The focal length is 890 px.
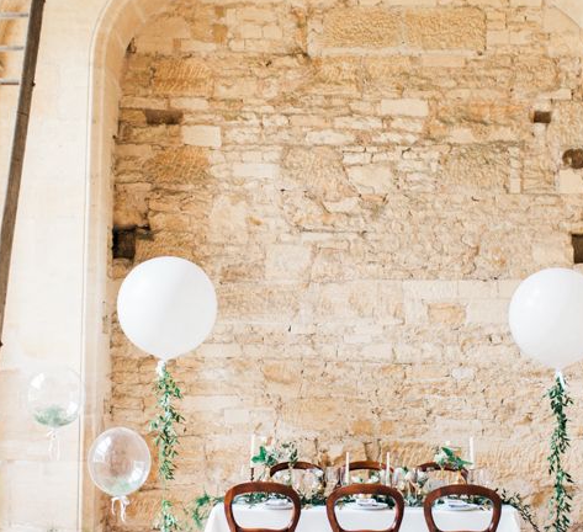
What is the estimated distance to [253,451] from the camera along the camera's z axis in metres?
5.57

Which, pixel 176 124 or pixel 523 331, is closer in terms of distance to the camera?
pixel 523 331

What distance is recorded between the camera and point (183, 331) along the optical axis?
4893 millimetres

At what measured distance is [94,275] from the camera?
5628 millimetres

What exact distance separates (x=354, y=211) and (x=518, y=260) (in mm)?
1160

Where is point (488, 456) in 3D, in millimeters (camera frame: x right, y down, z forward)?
(1314, 1269, 5945)

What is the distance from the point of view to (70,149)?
566cm

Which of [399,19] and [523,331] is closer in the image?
[523,331]

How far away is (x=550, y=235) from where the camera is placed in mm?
6095

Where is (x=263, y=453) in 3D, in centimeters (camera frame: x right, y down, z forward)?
(-16, 108, 511)

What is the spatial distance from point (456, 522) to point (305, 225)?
230cm

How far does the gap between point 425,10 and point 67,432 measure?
12.3 ft

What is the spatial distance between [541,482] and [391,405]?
1.11 m

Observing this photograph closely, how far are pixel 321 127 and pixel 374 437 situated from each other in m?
2.16

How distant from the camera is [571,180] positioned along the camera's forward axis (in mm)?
6139

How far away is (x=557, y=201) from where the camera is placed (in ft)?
20.1

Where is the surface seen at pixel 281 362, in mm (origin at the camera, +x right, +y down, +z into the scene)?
(-67, 655, 6025)

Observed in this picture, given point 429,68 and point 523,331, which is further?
point 429,68

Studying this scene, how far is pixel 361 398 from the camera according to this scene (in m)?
6.01

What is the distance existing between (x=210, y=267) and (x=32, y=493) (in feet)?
6.07

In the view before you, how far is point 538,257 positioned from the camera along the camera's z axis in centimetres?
608
